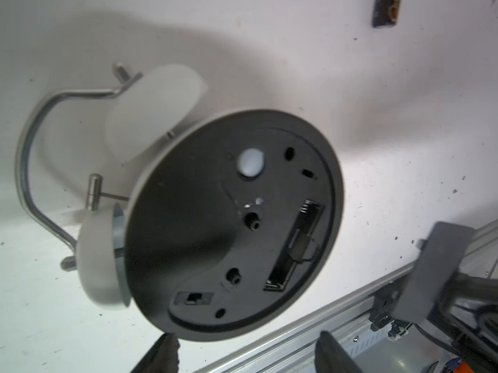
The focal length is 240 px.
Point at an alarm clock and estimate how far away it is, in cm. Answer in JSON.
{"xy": [231, 227], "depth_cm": 11.2}
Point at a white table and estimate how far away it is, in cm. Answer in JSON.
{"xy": [427, 146], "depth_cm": 25.1}
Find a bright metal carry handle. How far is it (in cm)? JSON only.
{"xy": [22, 154], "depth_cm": 11.0}
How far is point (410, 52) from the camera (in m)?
0.192
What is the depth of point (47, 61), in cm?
10.2
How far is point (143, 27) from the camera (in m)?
0.112
